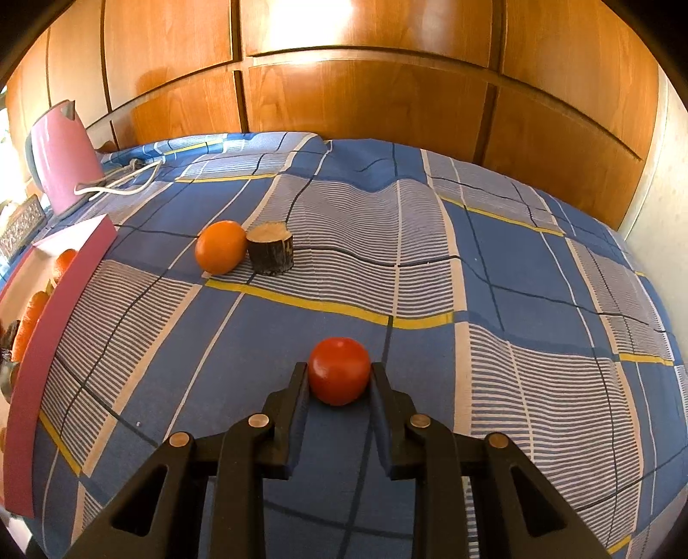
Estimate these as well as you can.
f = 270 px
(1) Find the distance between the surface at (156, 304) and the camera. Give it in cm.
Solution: 15.1 cm
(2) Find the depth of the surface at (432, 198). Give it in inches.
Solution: 8.3 in
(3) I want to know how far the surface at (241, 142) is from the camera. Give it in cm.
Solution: 36.5 cm
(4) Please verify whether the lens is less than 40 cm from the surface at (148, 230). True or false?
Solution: true
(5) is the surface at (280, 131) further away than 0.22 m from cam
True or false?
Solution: true
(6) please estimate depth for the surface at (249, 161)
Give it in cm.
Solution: 28.3 cm
